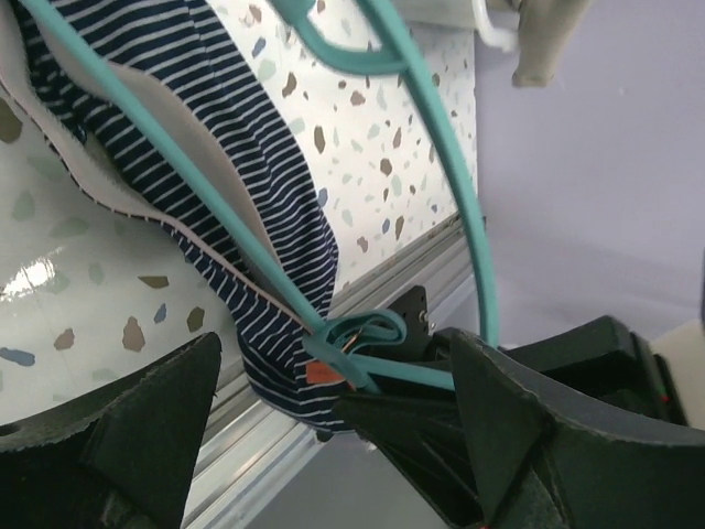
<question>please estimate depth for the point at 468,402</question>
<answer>about 5.0 in</answer>
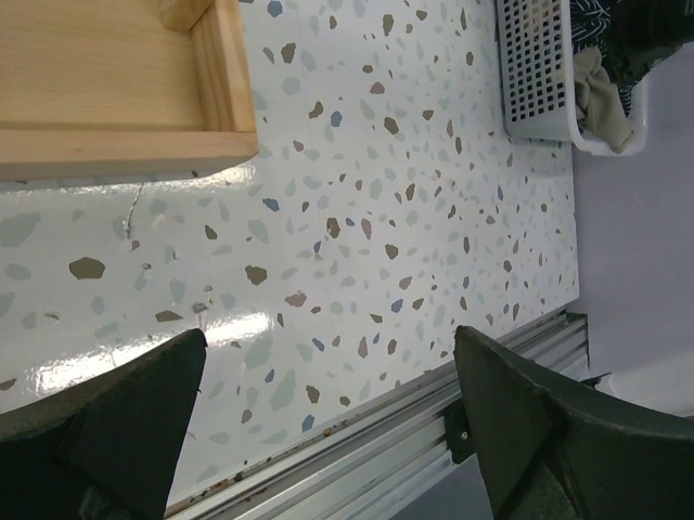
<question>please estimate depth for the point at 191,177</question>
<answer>about 11.9 in</answer>
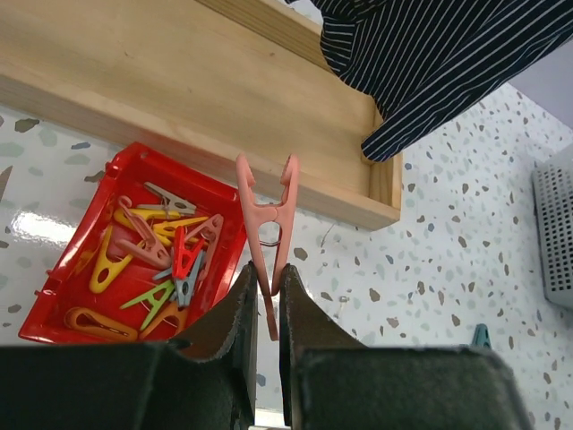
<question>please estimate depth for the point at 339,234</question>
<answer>about 17.6 in</answer>
